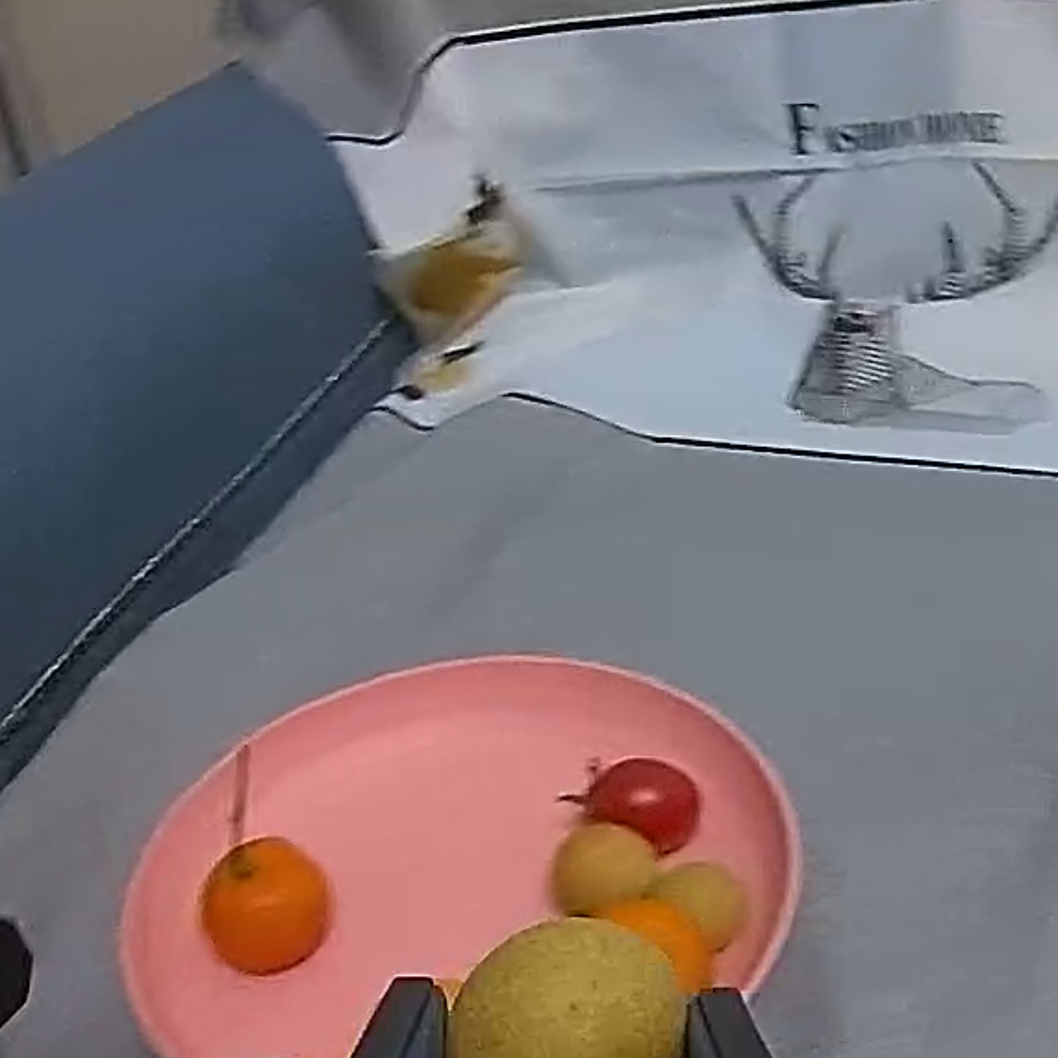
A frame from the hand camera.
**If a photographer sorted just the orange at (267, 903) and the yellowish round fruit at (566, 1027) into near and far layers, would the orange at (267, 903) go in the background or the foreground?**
the background

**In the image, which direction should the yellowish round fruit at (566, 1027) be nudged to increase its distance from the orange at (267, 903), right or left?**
right

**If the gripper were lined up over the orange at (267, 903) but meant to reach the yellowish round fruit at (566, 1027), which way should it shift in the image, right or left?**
right

